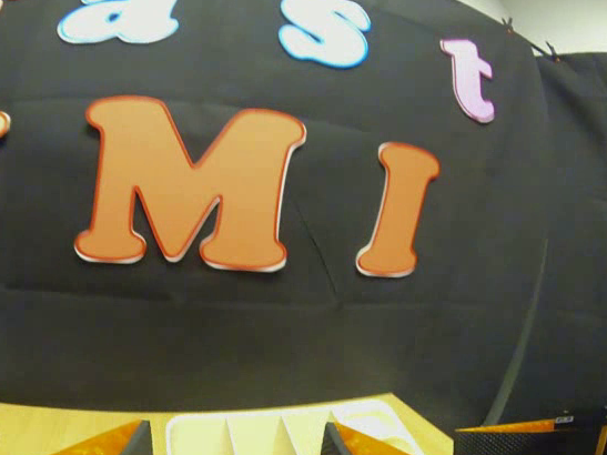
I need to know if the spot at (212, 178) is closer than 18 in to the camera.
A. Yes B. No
B. No

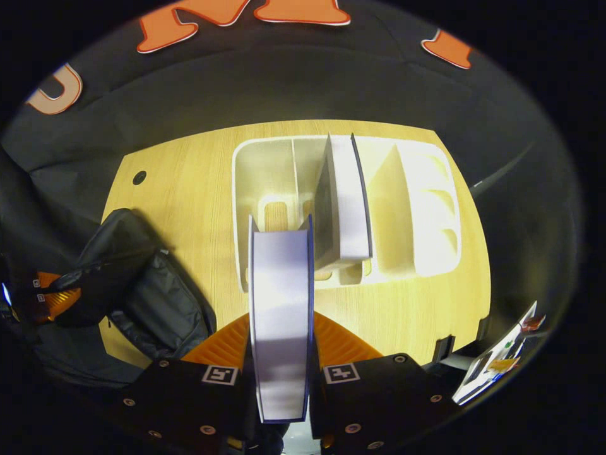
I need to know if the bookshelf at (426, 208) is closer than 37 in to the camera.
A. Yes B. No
A. Yes

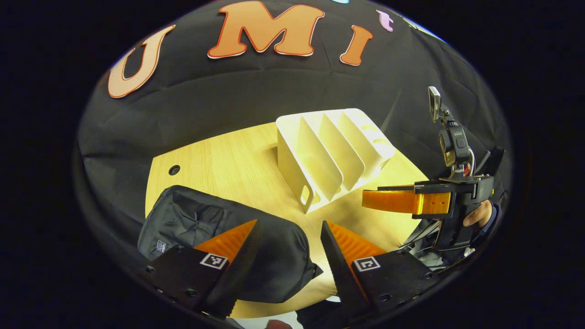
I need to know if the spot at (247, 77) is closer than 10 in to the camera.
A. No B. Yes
A. No

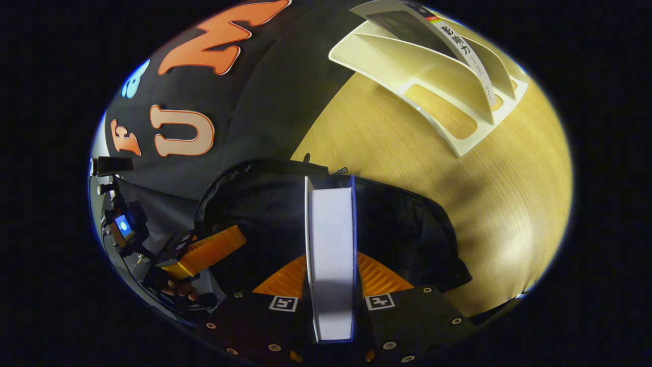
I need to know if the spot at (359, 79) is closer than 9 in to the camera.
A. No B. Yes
A. No

